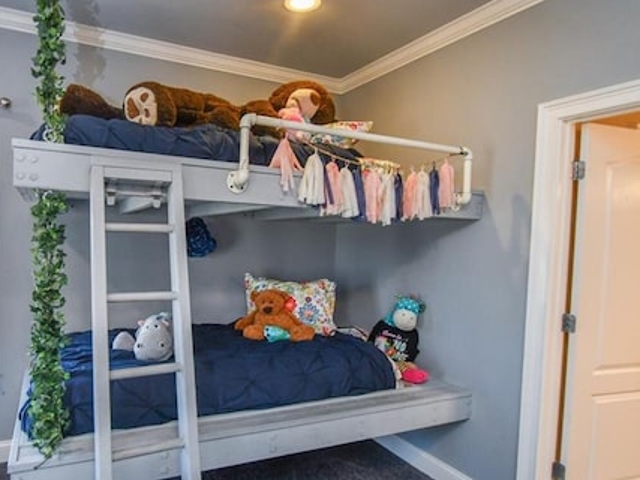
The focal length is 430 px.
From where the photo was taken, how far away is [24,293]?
2.52 metres

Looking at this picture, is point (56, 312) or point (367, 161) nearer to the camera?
point (56, 312)

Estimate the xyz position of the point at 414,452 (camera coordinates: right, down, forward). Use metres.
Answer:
(0.59, 1.39, 2.97)

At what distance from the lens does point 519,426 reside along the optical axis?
2394 mm

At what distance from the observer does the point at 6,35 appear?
2.41 meters

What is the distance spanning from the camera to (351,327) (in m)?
3.40

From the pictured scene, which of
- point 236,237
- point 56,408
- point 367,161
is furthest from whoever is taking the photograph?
point 236,237

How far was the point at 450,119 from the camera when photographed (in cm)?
282

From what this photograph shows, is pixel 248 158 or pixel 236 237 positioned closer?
pixel 248 158

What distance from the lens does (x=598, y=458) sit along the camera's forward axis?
2.45 metres

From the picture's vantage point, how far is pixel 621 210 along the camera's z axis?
2440 millimetres

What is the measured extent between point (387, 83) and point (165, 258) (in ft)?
6.80

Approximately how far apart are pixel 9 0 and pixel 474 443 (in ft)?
12.2

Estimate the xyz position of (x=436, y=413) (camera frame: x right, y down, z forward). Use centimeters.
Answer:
(62, 96, 252)

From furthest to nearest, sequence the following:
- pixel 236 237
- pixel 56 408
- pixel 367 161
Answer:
pixel 236 237 > pixel 367 161 > pixel 56 408

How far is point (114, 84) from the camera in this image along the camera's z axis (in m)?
2.78

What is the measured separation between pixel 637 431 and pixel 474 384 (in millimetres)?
803

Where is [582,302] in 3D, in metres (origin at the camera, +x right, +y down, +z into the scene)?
(1.27, 0.31, 2.36)

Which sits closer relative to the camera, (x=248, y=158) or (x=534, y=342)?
(x=248, y=158)

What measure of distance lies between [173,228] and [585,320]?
207 centimetres

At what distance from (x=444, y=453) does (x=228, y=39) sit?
3001mm

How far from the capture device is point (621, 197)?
2.44 meters

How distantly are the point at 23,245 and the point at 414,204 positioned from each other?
7.81 feet
